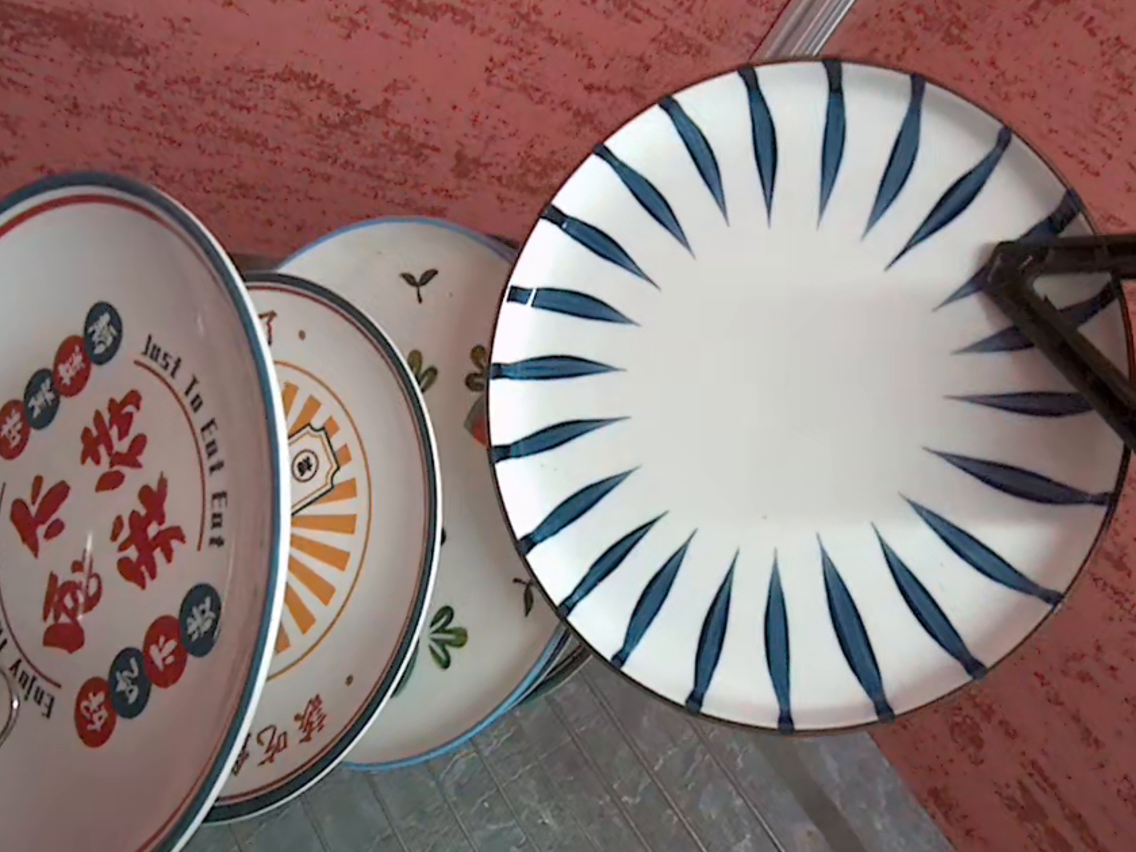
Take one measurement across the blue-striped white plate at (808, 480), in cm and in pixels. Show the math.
Actual size ~ 20.0 cm
Opposite edges: (749, 67), (848, 727)
Size in pixels = sqrt((848 - 749)**2 + (727 - 67)**2) = 667 px
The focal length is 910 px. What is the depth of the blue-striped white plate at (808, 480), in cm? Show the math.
Distance = focal length * actual size / size in pixels = 910 * 20.0 / 667 = 27.3 cm
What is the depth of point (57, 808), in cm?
26.1
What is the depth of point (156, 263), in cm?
26.9
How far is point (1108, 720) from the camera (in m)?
0.654
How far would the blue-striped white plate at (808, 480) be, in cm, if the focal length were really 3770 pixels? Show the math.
Distance = focal length * actual size / size in pixels = 3770 * 20.0 / 667 = 113.0 cm
